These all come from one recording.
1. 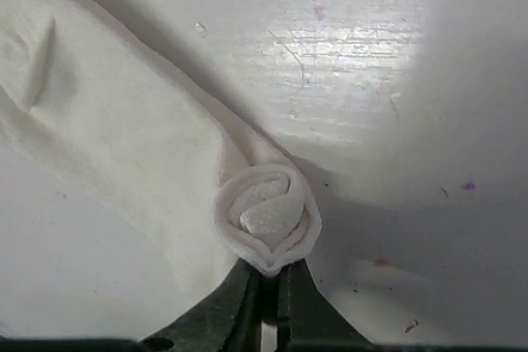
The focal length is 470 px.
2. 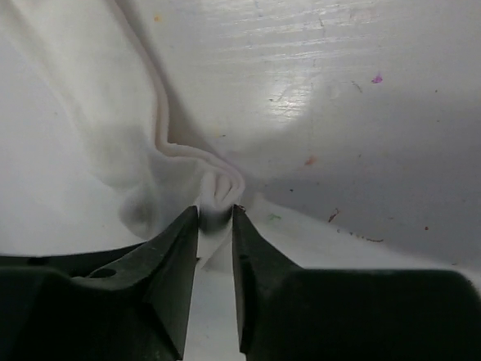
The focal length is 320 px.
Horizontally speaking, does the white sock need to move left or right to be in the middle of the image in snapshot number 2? right
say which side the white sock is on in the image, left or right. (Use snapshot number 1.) left
